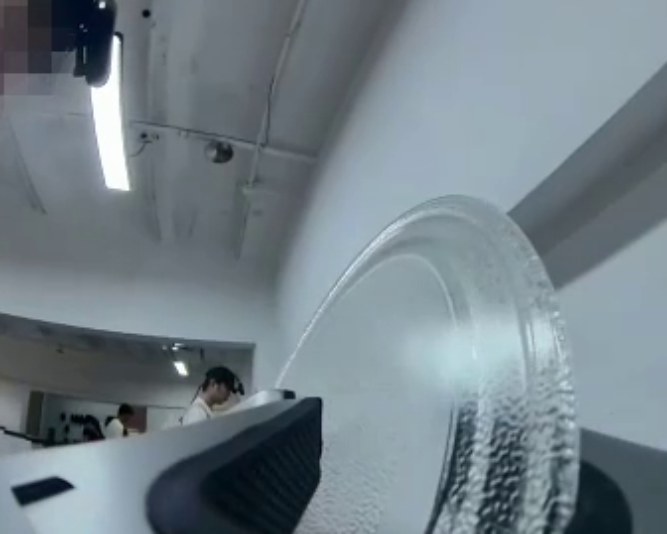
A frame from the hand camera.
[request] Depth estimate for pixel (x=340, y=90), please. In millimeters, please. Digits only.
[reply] 1909
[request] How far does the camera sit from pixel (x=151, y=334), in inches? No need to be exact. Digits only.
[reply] 111
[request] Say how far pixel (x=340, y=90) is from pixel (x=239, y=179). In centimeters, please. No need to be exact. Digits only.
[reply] 124
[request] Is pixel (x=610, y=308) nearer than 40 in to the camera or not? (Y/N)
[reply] Y
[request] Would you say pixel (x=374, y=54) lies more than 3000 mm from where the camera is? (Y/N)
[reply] N
